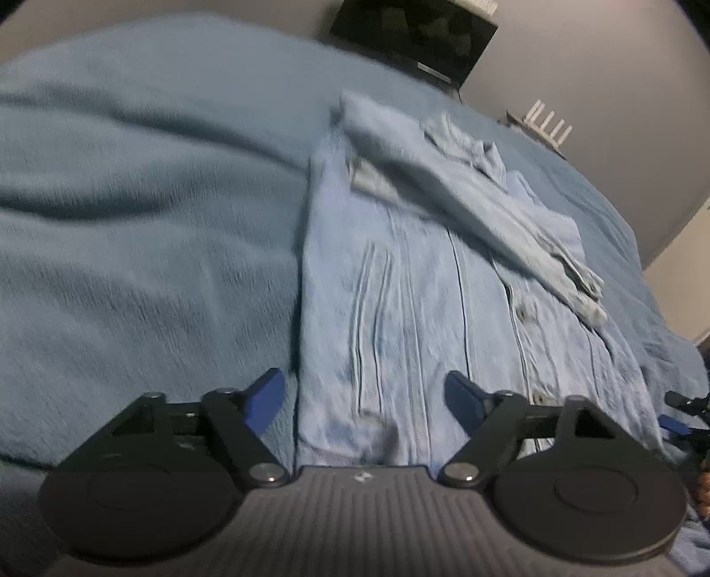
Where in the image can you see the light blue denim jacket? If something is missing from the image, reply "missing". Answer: (x=422, y=284)
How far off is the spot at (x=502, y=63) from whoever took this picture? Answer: roughly 142 cm
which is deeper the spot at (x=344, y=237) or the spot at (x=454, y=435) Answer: the spot at (x=344, y=237)
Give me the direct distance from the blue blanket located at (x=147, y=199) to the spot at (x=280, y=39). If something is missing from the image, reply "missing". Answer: roughly 79 cm
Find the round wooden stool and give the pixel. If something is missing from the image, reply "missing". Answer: missing
